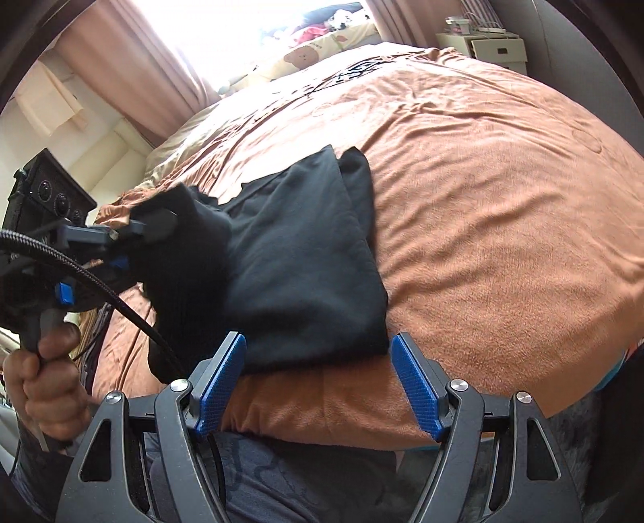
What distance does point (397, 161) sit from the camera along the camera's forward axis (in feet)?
1.021

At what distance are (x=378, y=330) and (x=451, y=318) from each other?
0.208 feet

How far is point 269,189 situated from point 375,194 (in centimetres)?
17.4

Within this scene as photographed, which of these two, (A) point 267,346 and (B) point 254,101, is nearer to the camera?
(A) point 267,346

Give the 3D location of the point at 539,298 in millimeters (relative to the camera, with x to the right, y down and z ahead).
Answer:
(179, 21, 154)

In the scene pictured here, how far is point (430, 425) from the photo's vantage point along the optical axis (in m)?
0.070

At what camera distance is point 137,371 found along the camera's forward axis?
14.04 inches

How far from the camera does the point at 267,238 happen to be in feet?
0.969

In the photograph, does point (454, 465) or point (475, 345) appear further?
point (475, 345)

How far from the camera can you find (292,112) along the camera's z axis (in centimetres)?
64.3

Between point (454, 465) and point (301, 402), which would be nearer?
point (454, 465)

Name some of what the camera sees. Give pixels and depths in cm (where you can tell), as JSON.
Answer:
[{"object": "braided black cable", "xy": [100, 290]}, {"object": "small white bedside cabinet", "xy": [495, 46]}, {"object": "bed", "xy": [502, 225], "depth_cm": 20.1}, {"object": "pillow", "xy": [322, 48]}, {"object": "garment", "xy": [298, 257]}]

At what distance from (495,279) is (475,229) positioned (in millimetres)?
57

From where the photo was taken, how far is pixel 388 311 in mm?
220

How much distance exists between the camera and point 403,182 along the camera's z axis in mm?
288

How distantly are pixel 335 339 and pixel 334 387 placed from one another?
43 millimetres

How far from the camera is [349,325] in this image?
200mm

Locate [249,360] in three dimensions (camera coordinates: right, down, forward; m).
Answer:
(-0.069, 0.084, 0.228)
